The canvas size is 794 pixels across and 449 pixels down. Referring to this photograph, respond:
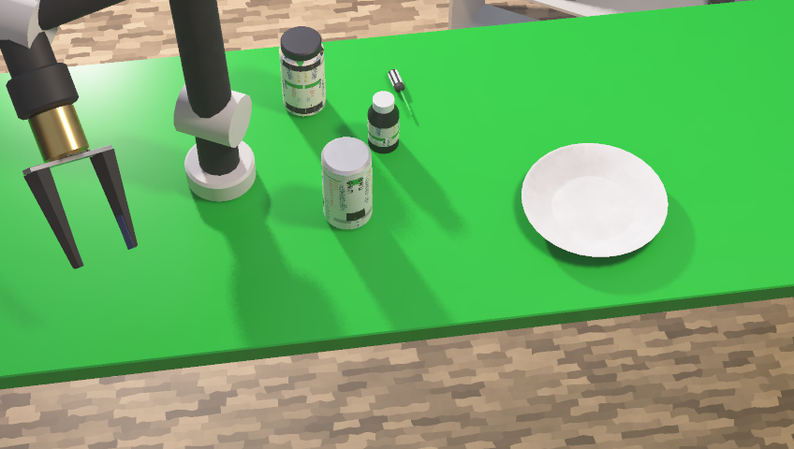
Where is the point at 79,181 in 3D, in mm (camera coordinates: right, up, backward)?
(-439, 60, -2044)

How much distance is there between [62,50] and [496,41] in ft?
4.66

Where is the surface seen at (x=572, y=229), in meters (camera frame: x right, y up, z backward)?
(0.236, -0.007, -1.993)

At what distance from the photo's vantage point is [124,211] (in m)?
1.77

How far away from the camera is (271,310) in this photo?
1.91 meters

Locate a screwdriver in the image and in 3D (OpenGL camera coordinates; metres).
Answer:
(398, 85), at (0.002, 0.201, -2.138)

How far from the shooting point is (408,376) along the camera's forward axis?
2.79 meters

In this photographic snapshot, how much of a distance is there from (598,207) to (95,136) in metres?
0.71

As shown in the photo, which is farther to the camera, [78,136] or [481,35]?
[481,35]

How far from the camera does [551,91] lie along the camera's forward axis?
2154 millimetres

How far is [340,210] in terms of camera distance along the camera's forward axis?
1.96m

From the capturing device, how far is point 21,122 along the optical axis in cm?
211.0

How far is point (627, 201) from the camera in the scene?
2.02m

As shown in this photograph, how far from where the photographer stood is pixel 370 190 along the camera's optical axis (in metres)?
1.96

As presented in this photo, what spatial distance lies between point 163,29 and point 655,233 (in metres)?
1.70

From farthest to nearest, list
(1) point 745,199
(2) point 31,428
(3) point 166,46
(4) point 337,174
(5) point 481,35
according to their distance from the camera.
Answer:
1. (3) point 166,46
2. (2) point 31,428
3. (5) point 481,35
4. (1) point 745,199
5. (4) point 337,174

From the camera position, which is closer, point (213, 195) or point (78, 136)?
point (78, 136)

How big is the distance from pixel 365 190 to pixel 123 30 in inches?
61.94

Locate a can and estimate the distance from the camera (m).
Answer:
[346,182], 1.911 m
